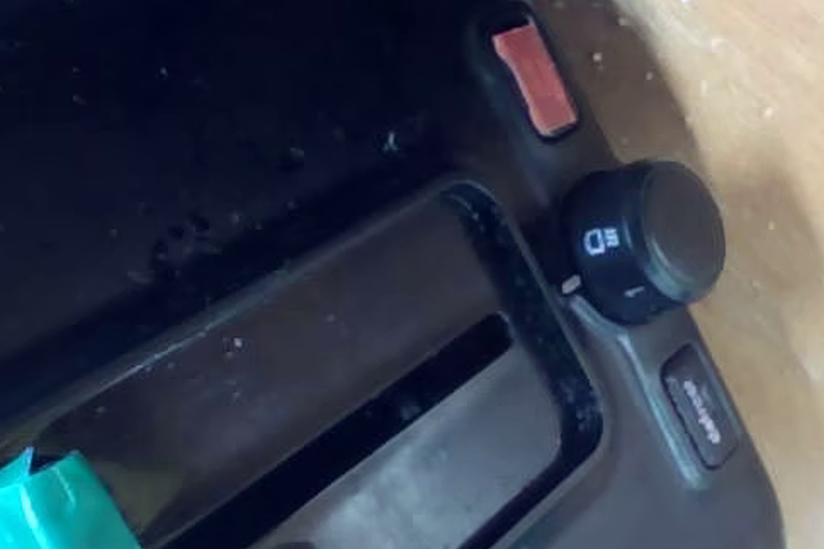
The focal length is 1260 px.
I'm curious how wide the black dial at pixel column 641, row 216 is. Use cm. roughly 3.9 centimetres
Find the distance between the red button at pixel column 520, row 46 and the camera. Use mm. roughly 305 millimetres
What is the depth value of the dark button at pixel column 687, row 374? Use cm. roughly 32.0 centimetres
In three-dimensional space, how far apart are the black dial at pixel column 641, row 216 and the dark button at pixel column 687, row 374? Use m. roughly 0.050 metres
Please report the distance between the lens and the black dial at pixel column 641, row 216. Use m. roughly 0.290 metres
